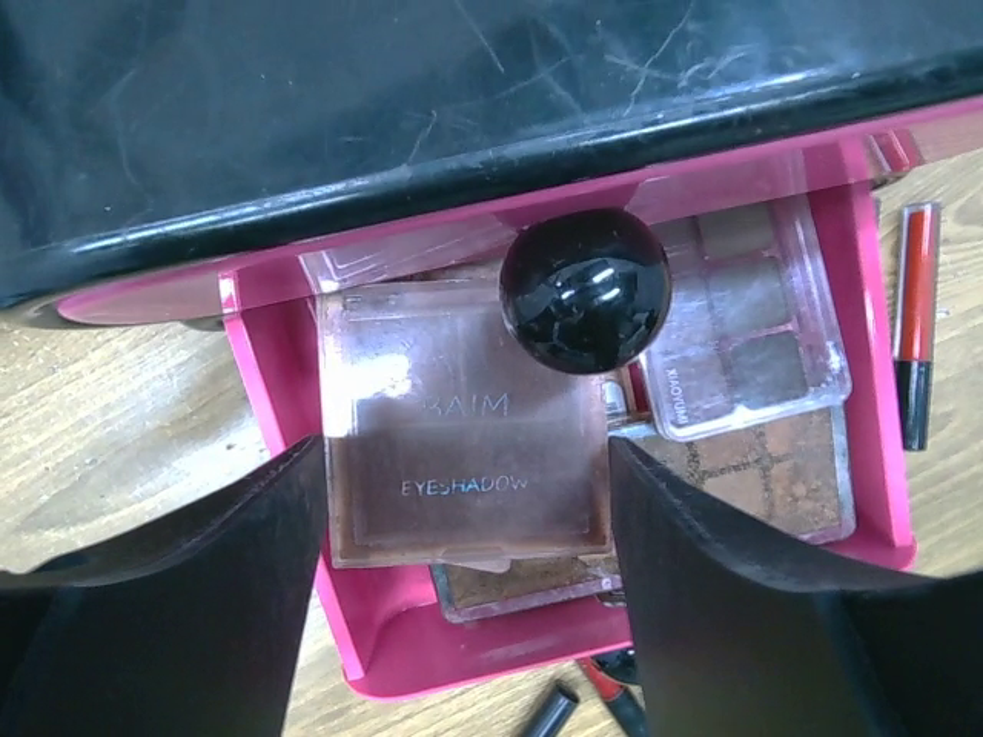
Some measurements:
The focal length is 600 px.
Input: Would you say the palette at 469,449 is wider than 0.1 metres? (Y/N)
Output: N
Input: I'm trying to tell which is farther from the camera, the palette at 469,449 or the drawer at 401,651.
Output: the drawer
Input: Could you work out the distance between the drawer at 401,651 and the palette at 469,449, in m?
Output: approx. 0.079 metres
